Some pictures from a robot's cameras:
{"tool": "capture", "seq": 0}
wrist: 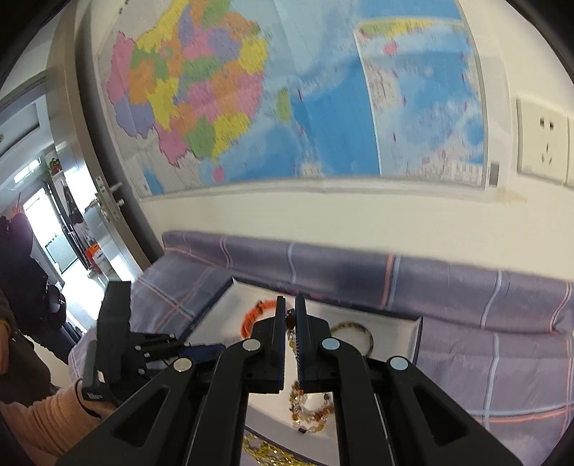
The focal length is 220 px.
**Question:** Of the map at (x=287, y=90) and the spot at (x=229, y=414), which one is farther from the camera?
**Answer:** the map at (x=287, y=90)

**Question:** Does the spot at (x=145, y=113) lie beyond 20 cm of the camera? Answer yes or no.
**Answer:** yes

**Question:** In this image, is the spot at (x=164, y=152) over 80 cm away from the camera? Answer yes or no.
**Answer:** no

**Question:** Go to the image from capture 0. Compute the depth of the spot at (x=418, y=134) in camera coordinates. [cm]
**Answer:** approximately 18.3 cm

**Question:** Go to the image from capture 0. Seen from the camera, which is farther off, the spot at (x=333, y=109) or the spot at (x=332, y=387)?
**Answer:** the spot at (x=333, y=109)

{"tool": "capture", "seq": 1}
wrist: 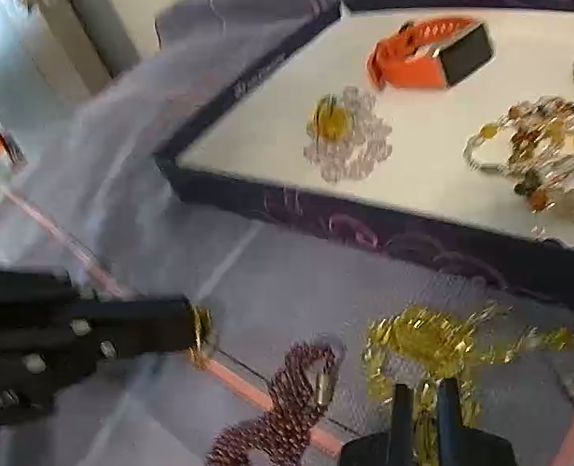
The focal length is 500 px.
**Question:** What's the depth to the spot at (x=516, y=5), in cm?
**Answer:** approximately 24.8 cm

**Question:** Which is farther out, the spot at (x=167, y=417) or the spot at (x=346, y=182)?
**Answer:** the spot at (x=346, y=182)

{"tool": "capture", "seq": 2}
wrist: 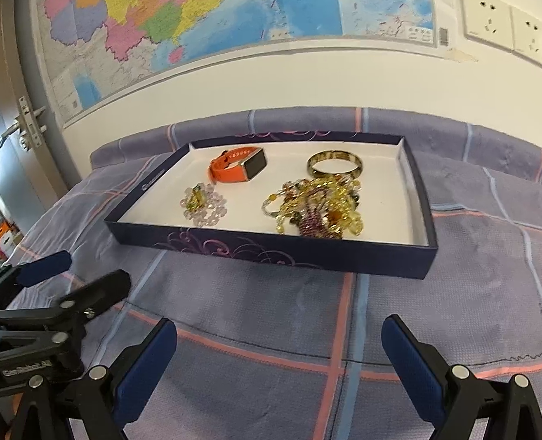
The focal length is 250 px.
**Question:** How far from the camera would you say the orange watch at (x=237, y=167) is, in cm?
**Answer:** approximately 27.1 cm

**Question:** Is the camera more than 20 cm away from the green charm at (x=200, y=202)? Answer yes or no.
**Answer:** yes

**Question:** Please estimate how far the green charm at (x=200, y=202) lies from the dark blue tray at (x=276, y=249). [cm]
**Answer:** approximately 11.4 cm

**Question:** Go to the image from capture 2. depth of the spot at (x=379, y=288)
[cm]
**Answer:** approximately 15.1 cm

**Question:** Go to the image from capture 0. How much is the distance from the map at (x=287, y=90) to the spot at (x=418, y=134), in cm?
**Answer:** approximately 16.2 cm

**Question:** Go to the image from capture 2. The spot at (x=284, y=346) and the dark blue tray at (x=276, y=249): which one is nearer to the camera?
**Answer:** the spot at (x=284, y=346)

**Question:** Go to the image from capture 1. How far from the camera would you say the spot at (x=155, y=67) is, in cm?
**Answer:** approximately 51.6 cm

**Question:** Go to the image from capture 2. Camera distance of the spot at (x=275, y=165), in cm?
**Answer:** approximately 29.9 cm

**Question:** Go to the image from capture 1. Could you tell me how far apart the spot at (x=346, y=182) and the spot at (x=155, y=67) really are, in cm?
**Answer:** approximately 37.7 cm

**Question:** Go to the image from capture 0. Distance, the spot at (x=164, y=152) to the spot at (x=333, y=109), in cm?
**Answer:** approximately 40.1 cm

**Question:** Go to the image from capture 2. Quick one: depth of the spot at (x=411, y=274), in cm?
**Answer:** approximately 14.8 cm

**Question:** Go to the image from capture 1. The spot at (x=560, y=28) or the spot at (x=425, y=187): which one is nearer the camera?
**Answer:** the spot at (x=425, y=187)

